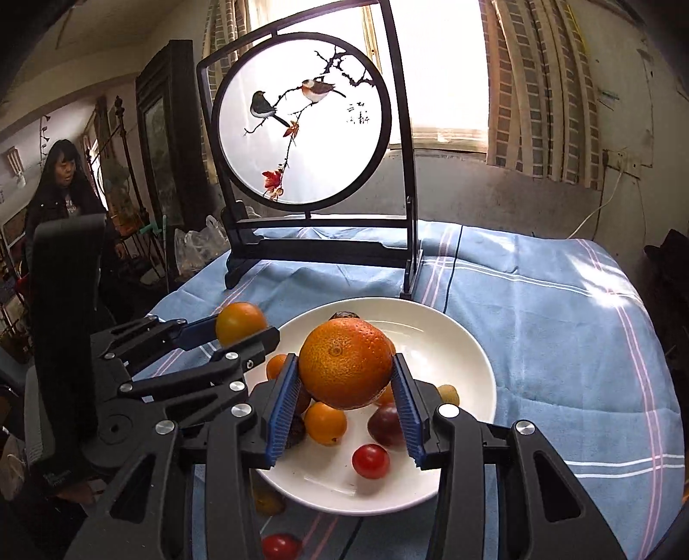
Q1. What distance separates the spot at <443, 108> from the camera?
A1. around 0.779 m

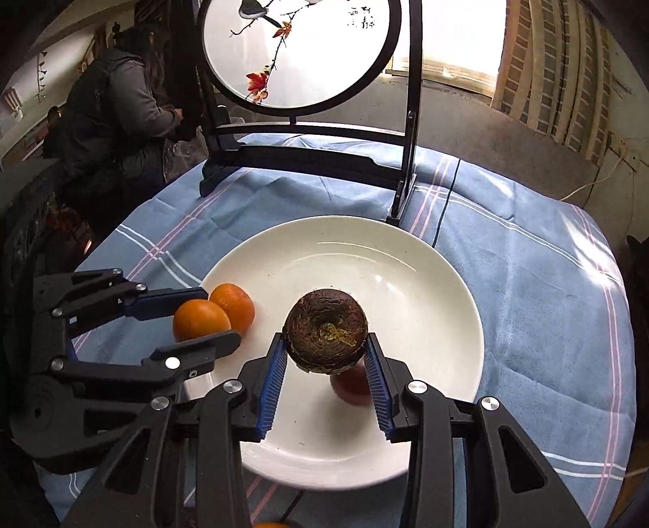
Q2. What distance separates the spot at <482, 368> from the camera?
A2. around 0.152 m

